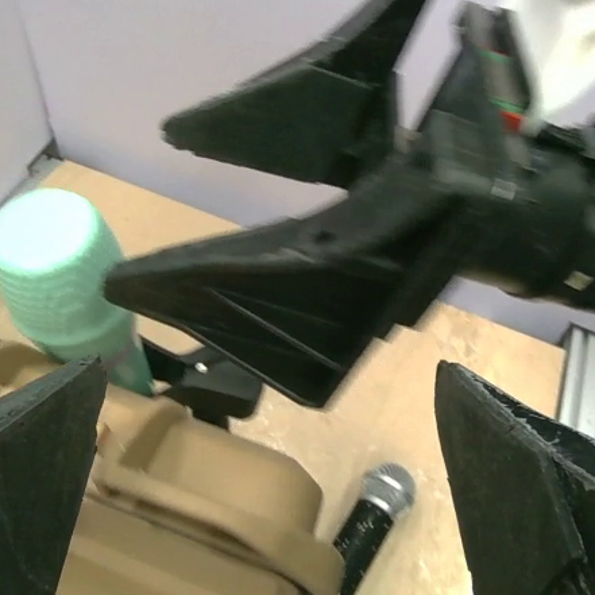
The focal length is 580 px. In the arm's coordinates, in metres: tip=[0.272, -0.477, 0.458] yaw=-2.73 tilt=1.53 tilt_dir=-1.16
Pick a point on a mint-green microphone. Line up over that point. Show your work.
Mint-green microphone: at (51, 244)
Going straight down, the gripper lands at: (269, 452)
Offset right in the image ≈ -0.070 m
Offset up in the image ≈ 0.048 m
Image right, in the arm's axes = (cos(yaw), sin(yaw)) = (cos(-2.73), sin(-2.73)) = (-0.916, -0.400)
Image up, in the arm's axes = (-sin(yaw), cos(yaw)) = (0.400, -0.916)
Move = offset right × image right + offset up × image up = -0.070 × (-0.916, -0.400) + 0.048 × (0.400, -0.916) = (0.083, -0.016) m
Goal = tip + move = (0.272, -0.477) + (0.083, -0.016) = (0.355, -0.493) m
Length of the move = √(0.083² + (-0.016)²) = 0.085 m
Lined up already (within 0.02 m)? 0.085 ≥ 0.02, so no
